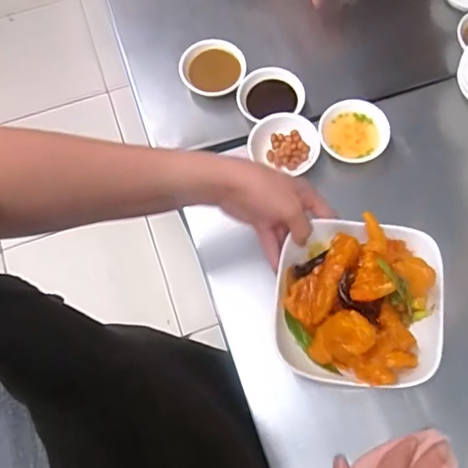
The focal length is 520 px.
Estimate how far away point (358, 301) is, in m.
0.428
